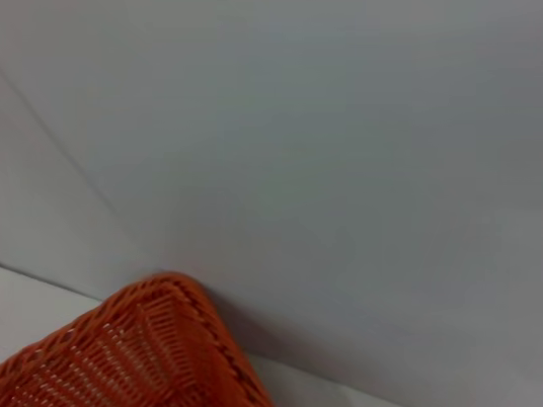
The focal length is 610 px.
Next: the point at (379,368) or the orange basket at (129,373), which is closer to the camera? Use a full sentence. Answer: From the camera's viewpoint, the closer of the point at (379,368) and the orange basket at (129,373) is the point at (379,368).
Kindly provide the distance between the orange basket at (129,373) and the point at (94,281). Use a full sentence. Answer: Taking depth into account, the orange basket at (129,373) and the point at (94,281) are 10.7 centimeters apart.
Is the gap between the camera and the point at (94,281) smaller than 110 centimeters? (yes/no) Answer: yes
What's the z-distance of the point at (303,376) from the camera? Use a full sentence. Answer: The point at (303,376) appears at a camera distance of 43.5 centimeters.
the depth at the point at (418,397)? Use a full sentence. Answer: The point at (418,397) is at a depth of 36.7 centimeters.
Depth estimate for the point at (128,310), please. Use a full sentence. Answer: Measured from the camera, the point at (128,310) is 41.4 centimeters away.
